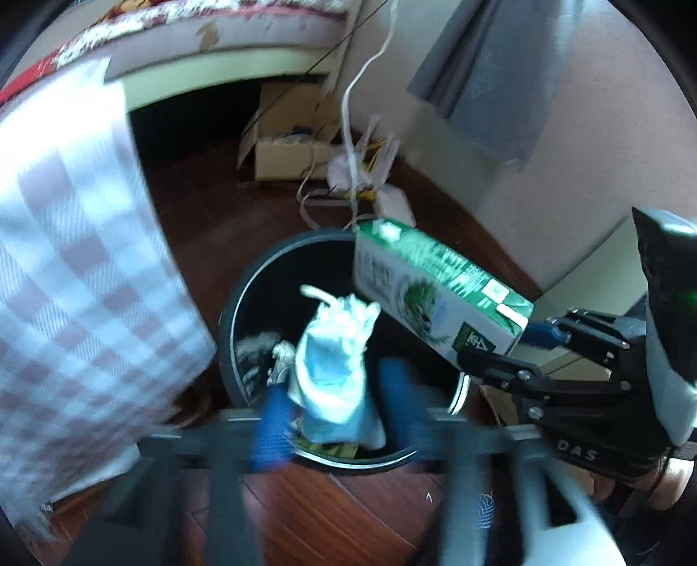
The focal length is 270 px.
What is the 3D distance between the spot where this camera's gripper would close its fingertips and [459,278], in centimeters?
8.6

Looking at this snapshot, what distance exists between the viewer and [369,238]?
175 mm

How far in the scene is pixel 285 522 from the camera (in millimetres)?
303

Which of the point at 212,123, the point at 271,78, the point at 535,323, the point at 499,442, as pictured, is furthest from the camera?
the point at 212,123

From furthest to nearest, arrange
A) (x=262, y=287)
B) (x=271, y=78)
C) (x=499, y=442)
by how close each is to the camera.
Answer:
1. (x=271, y=78)
2. (x=262, y=287)
3. (x=499, y=442)

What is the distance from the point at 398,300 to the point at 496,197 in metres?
0.619

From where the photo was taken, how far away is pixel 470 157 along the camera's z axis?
0.583 meters

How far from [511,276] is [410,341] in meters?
0.518

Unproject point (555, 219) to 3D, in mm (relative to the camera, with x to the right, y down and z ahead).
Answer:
(534, -193, 485)

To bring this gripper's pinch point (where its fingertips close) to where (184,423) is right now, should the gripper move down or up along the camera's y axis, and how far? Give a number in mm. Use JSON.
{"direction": "down", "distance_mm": 127}

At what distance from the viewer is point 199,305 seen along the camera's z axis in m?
0.452

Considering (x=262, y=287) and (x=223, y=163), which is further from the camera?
(x=223, y=163)

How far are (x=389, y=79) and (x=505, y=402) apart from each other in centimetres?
89.9

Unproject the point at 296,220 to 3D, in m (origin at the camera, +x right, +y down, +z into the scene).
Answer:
(-0.106, -0.179, 0.606)

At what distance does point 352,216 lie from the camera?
0.642 meters

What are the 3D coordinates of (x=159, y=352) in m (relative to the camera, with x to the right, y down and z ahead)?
(-0.102, 0.031, 0.122)

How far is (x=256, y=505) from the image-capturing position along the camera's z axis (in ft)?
1.012

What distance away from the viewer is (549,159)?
0.419 meters

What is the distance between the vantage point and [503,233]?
24.72 inches

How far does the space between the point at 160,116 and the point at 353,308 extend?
81.6cm

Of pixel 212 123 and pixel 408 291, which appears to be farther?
pixel 212 123

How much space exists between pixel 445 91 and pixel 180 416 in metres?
0.733

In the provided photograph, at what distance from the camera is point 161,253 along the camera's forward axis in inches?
3.15

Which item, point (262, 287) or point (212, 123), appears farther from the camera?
point (212, 123)

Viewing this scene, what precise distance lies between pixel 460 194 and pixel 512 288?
0.309 m

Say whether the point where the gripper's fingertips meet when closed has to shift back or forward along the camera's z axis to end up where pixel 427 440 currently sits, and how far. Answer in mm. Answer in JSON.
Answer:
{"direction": "back", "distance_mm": 65}

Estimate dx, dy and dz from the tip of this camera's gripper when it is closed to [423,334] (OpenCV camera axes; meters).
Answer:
(0.055, -0.010, 0.041)
